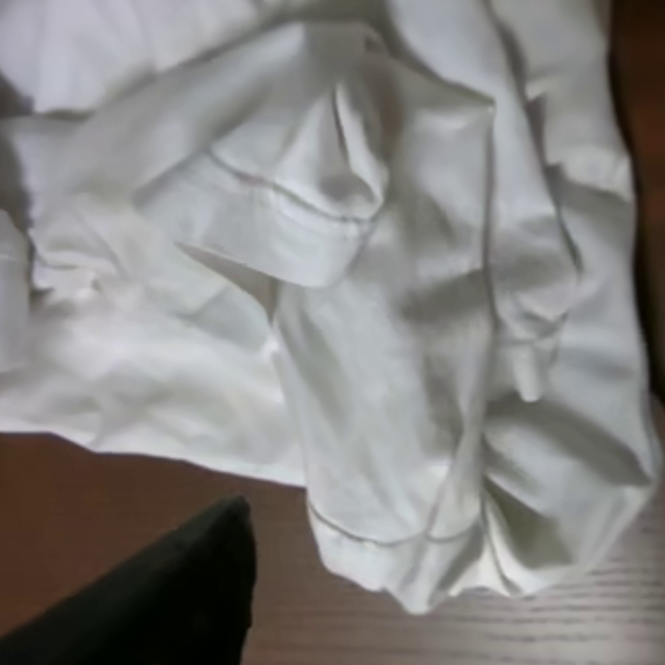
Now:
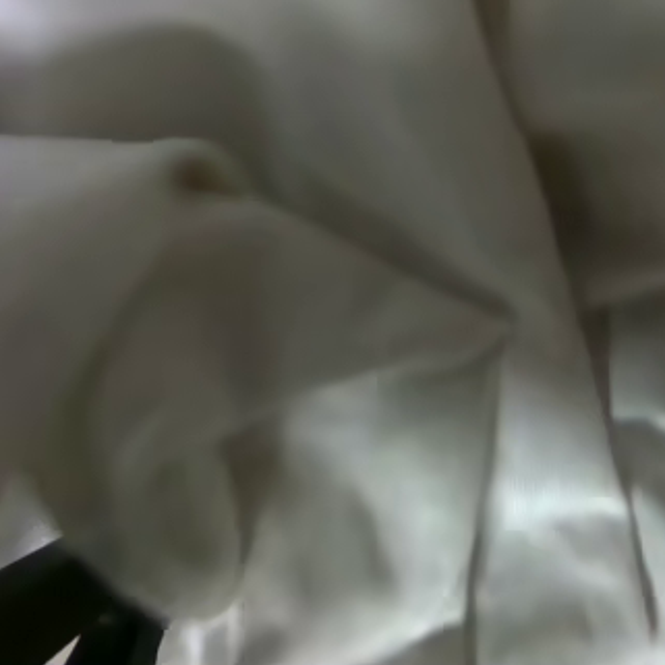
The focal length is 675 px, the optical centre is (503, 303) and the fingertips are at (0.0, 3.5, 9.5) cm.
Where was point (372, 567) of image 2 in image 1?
[442, 225]
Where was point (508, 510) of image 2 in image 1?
[500, 212]
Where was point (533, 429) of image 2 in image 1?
[509, 166]
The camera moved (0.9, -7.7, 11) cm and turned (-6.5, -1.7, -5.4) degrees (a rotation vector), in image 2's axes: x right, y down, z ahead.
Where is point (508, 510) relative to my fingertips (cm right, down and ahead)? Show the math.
In image 1: (500, 212)
Lens distortion: small
With the camera's turn undone = (500, 212) rotated by (6.5, 1.7, 5.4) degrees = (533, 134)
Disparity in y = 134 - 510 = -376 px
Pixels from centre = 134 - 303 = -169 px
Depth = (focal length * move down - pixels from centre * move ahead) / disparity = (675 * (-7.7) - (-169) * 11) / (-376) = (-5197.5 - (-1859)) / (-376) = -3338.5 / (-376) = 8.9 cm
Right of the camera = (x - centre x) * depth / focal length = (508 - 503) * 8.9 / 675 = 0.1 cm
Down from the camera = (y - centre y) * depth / focal length = (510 - 303) * 8.9 / 675 = 2.7 cm
Offset = (right, down, depth) - fingertips = (0.1, 2.7, 8.9) - (0.0, 3.5, 9.5) = (0.1, -0.8, -0.6) cm
Between the fingers? yes
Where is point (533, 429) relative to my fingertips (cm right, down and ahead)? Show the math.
In image 1: (509, 166)
Lens distortion: small
With the camera's turn undone = (509, 166) rotated by (6.5, 1.7, 5.4) degrees = (546, 86)
Disparity in y = 86 - 429 = -343 px
Pixels from centre = 86 - 303 = -217 px
Depth = (focal length * move down - pixels from centre * move ahead) / disparity = (675 * (-7.7) - (-217) * 11) / (-343) = (-5197.5 - (-2387)) / (-343) = -2810.5 / (-343) = 8.2 cm
Right of the camera = (x - centre x) * depth / focal length = (533 - 503) * 8.2 / 675 = 0.4 cm
Down from the camera = (y - centre y) * depth / focal length = (429 - 303) * 8.2 / 675 = 1.5 cm
Offset = (right, down, depth) - fingertips = (0.4, 1.5, 8.2) - (0.0, 3.5, 9.5) = (0.4, -2.0, -1.3) cm
Between the fingers? no
